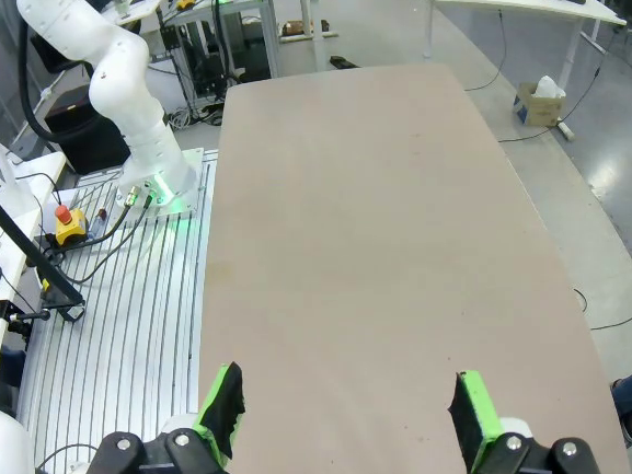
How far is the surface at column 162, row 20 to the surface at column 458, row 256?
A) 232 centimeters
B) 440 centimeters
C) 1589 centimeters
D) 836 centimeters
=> A)
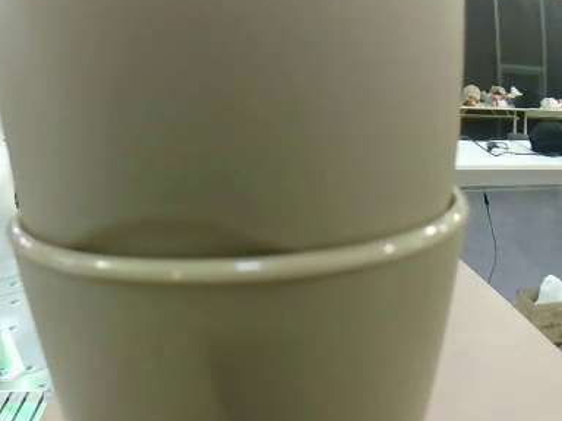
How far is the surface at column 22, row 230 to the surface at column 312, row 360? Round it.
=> 4 centimeters
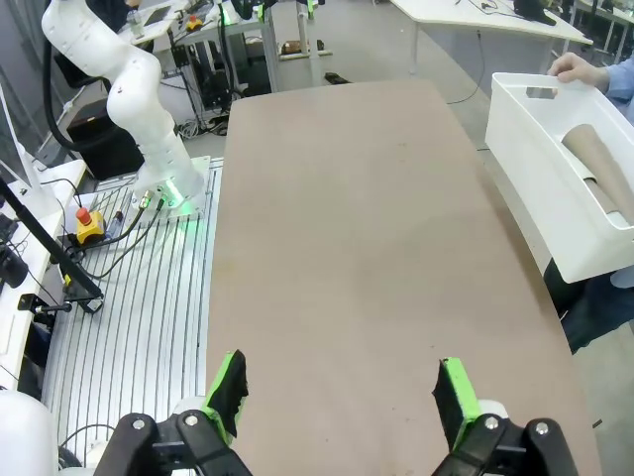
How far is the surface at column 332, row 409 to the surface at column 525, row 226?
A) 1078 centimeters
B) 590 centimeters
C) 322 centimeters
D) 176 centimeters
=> D)
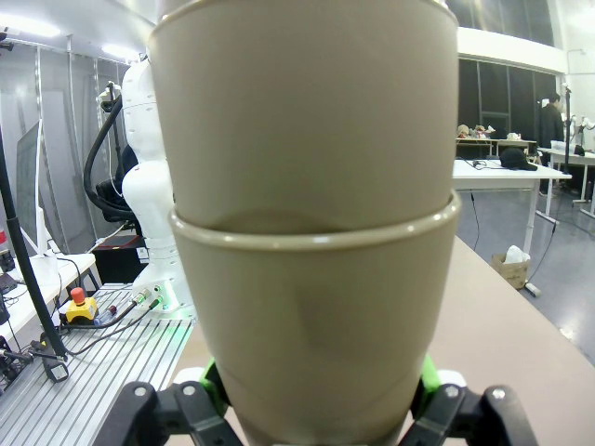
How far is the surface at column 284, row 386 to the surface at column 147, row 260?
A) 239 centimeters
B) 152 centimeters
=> A)
